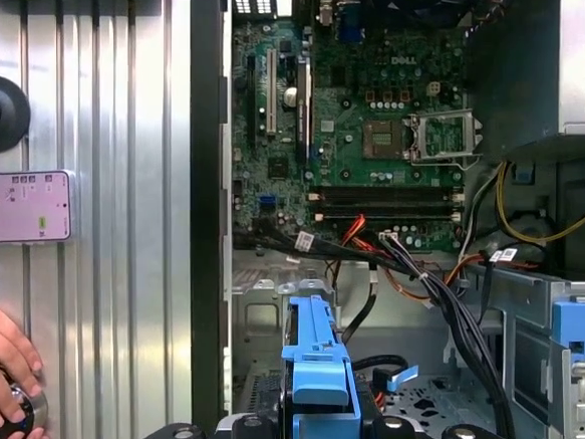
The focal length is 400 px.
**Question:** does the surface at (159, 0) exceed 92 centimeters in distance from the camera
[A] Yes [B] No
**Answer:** B

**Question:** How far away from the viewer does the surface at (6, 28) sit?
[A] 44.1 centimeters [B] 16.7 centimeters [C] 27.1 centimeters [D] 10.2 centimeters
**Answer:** A

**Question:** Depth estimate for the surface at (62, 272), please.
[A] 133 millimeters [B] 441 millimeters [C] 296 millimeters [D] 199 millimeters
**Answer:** B

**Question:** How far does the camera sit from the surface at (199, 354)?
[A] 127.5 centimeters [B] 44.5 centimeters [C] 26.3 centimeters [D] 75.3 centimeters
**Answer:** C

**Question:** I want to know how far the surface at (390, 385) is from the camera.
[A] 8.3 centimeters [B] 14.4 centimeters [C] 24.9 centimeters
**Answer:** C

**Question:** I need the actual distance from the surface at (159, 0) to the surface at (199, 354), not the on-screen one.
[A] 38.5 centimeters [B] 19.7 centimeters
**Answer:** A

